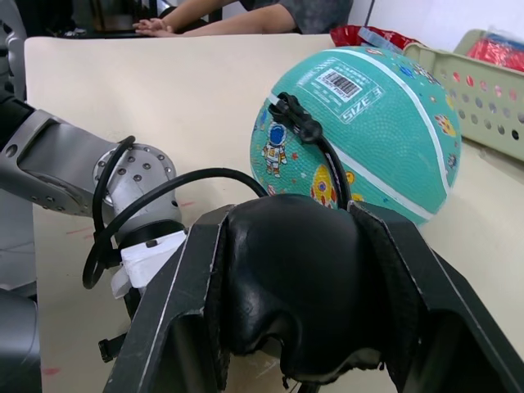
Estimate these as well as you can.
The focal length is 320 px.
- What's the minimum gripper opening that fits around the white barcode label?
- 1.5 cm
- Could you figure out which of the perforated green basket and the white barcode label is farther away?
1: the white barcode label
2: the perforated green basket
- 2
